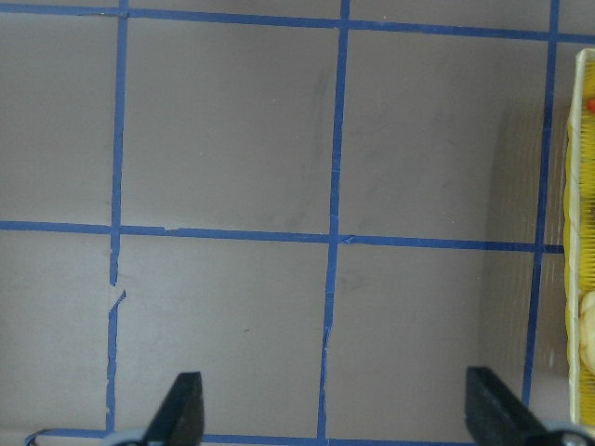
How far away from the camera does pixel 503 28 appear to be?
472mm

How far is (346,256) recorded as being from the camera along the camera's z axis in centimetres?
48.6

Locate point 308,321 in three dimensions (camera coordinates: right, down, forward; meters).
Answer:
(0.011, 0.110, 0.490)

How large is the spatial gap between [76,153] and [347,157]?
0.972 ft

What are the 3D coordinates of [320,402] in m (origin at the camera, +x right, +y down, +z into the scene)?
(0.025, 0.206, 0.498)

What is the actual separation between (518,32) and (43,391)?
0.667 meters

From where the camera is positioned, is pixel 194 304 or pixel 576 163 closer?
pixel 576 163

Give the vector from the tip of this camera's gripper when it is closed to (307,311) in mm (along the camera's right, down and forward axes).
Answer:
(-3, 42, 329)

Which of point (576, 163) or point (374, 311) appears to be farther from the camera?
point (374, 311)

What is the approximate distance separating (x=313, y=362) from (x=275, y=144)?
25.1 centimetres

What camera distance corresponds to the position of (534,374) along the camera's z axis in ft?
1.641

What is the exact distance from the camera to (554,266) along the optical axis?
49.2 cm

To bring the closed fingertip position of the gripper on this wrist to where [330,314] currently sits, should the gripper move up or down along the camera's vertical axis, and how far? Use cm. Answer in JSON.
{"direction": "down", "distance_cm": 4.5}

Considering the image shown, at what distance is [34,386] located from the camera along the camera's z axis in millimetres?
489

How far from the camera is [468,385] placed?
144 mm

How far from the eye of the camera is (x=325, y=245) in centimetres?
48.5

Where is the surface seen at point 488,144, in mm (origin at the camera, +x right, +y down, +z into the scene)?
(211, -89, 481)

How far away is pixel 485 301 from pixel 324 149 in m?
0.253

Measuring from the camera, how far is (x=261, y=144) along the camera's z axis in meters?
0.475

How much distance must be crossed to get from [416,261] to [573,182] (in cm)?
17.2

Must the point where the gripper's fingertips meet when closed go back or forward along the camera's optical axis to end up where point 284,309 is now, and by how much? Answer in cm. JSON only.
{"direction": "forward", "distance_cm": 32.8}

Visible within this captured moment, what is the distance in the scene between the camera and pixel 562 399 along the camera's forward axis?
50.3 cm

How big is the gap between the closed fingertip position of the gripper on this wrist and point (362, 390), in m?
0.368

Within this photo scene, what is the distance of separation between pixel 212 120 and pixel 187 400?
0.388 meters
